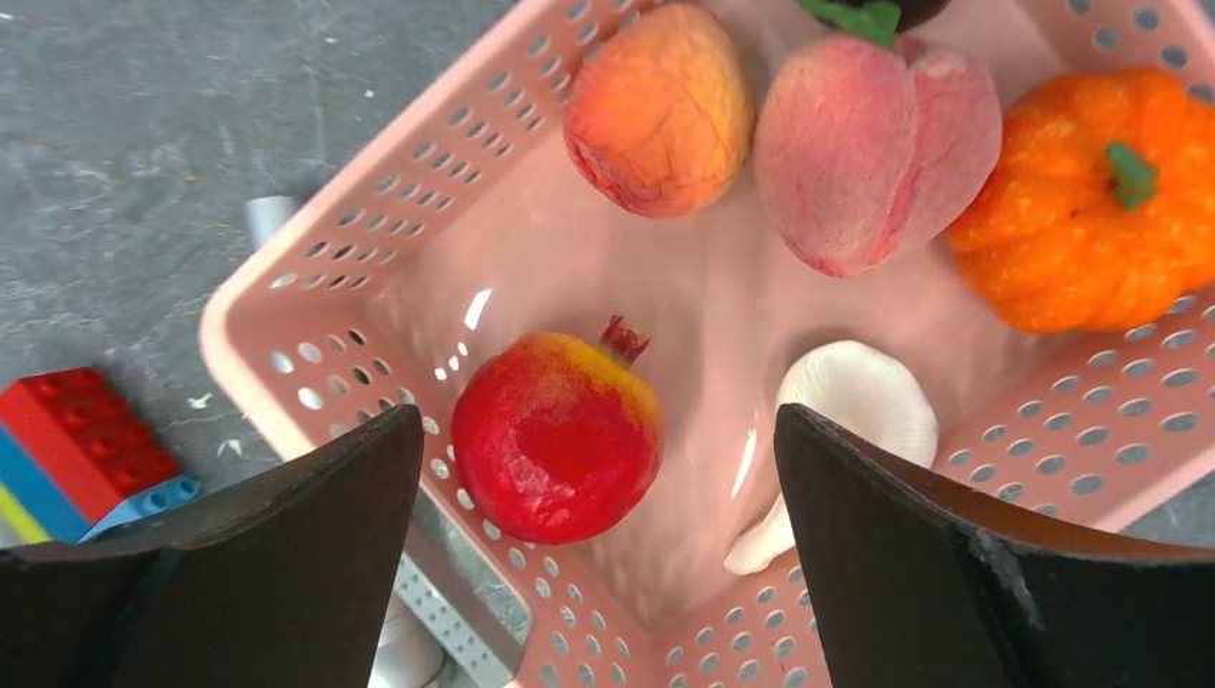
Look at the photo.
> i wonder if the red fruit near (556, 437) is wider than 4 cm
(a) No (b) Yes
b
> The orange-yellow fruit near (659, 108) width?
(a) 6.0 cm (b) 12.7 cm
a
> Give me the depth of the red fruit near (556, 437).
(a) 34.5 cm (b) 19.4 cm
b
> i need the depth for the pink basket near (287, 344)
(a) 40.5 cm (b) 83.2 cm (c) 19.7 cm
c
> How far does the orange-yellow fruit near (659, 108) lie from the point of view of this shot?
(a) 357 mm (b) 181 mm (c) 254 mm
b
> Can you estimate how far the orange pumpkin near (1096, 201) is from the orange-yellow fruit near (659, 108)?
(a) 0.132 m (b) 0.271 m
a
